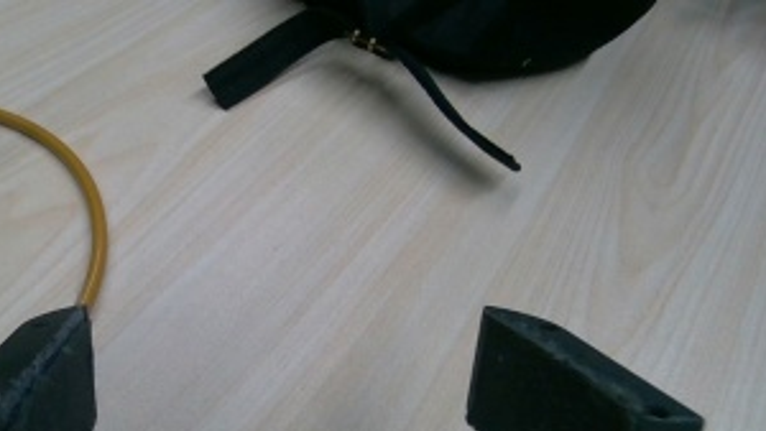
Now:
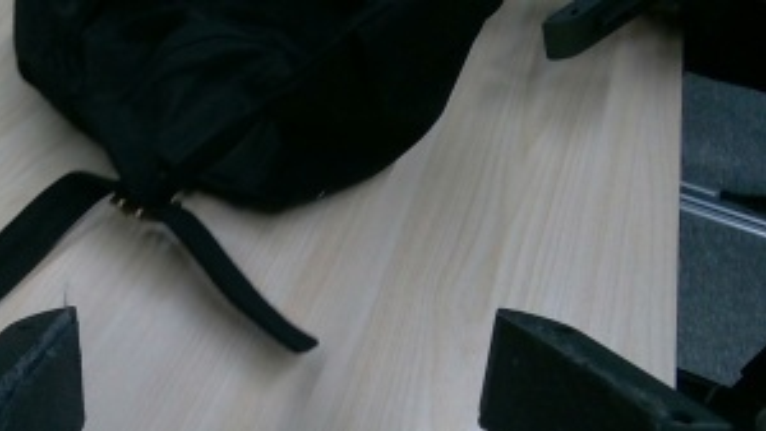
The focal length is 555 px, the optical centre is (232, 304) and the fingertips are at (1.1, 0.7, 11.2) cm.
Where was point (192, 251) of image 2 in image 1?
[416, 79]
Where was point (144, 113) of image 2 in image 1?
out of view
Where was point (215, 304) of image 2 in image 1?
[422, 135]
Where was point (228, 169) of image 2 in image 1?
[442, 31]
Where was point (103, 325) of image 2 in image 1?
[322, 136]
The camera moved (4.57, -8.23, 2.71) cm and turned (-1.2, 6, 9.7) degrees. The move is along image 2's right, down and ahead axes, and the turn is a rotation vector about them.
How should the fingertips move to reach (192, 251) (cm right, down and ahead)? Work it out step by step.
Match in image 1: (416, 79)
Lens distortion: small
With the camera's turn undone = (416, 79) rotated by (1.2, -6, -9.7) degrees = (315, 49)
Disparity in y = 49 − 251 = -202 px
Pixels from centre = 49 − 304 = -255 px
Depth = (focal length × move down − pixels from centre × move ahead) ÷ disparity = (555 × (-8.23) − (-255) × 2.71) ÷ (-202) = (-4567.65 − (-691.05)) ÷ (-202) = -3876.6 ÷ (-202) = 19.2 cm
Right of the camera = (x − centre x) × depth ÷ focal length = (192 − 232) × 19.2 ÷ 555 = -1.4 cm
Down from the camera = (y − centre y) × depth ÷ focal length = (251 − 304) × 19.2 ÷ 555 = -1.8 cm
From the fingertips = (right, down, depth) − fingertips = (-1.4, -1.8, 19.2) − (1.1, 0.7, 11.2) = (-2.5, -2.5, 8.0) cm
If I closed now, would that point be between the fingertips? no
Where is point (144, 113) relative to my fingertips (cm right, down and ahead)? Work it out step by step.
Match in image 1: out of view, so can't triangulate
Depth ≈ 23.7 cm
Right of the camera = (x − centre x) × depth ÷ focal length = (144 − 232) × 23.7 ÷ 555 = -3.8 cm
Down from the camera = (y − centre y) × depth ÷ focal length = (113 − 304) × 23.7 ÷ 555 = -8.2 cm
From the fingertips = (right, down, depth) − fingertips = (-3.8, -8.2, 23.7) − (1.1, 0.7, 11.2) = (-4.9, -8.9, 12.5) cm
If I closed now, would that point be between the fingertips? no
